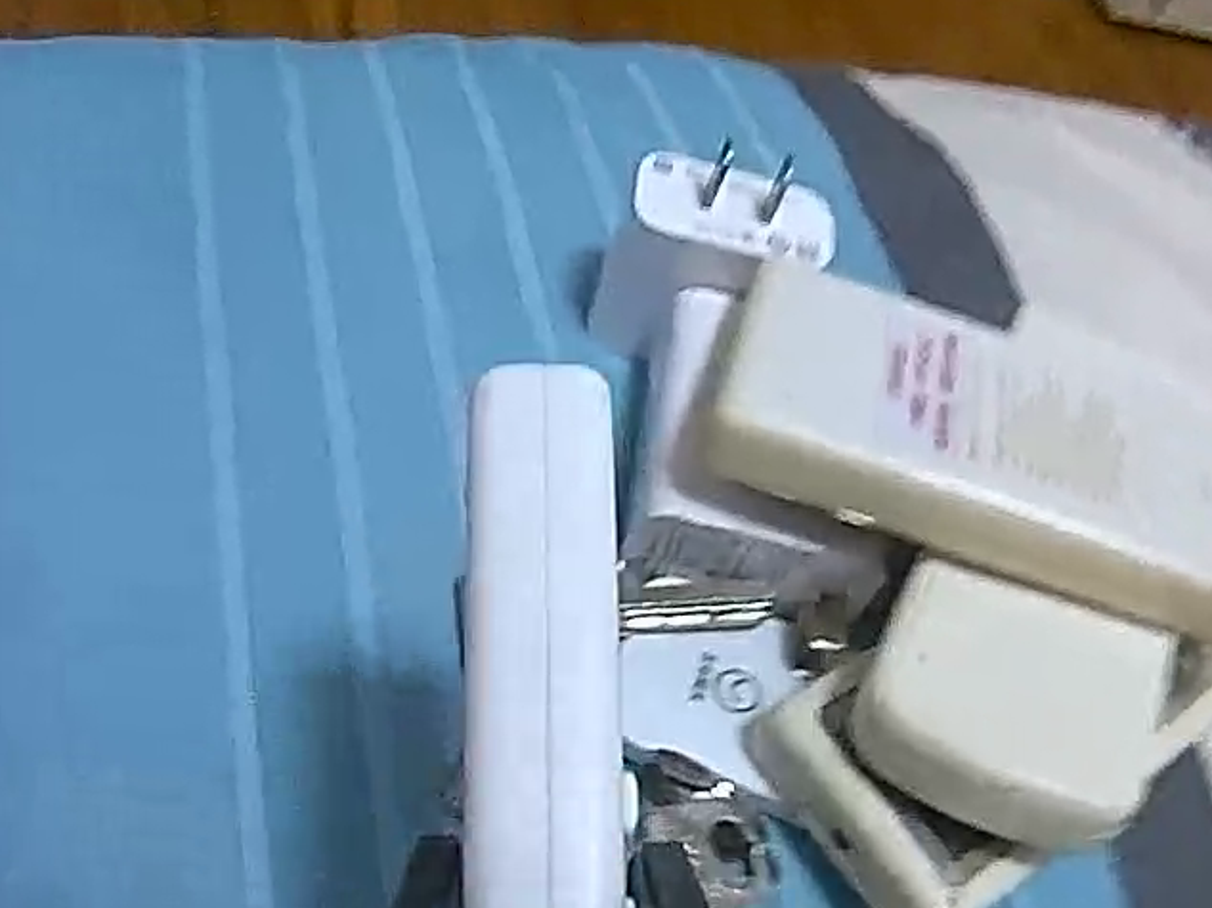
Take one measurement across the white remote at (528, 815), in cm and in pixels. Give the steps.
Actual size: about 1.6 cm
Endpoints: (461, 815), (627, 815)
Size in pixels = 627 - 461 = 166 px
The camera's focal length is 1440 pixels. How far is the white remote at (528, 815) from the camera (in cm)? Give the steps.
Depth = focal length * actual size / size in pixels = 1440 * 1.6 / 166 = 13.9 cm
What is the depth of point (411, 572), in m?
0.271
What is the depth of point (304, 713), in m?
0.251
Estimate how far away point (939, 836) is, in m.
0.239
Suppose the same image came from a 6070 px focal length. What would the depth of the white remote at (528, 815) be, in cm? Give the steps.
Depth = focal length * actual size / size in pixels = 6070 * 1.6 / 166 = 58.5 cm
